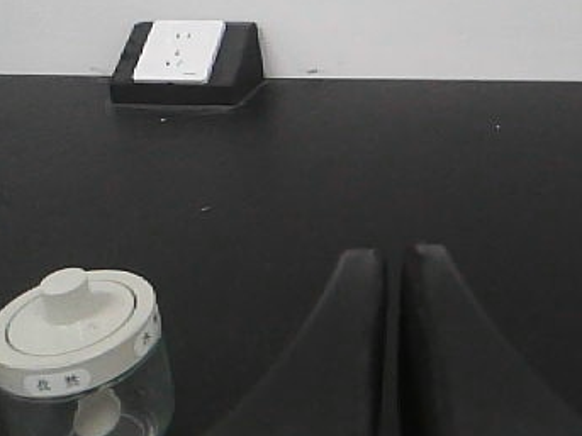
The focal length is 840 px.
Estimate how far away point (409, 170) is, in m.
0.730
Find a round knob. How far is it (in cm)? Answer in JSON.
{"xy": [65, 289], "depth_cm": 40.1}
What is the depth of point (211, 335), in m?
0.531
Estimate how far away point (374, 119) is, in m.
0.838
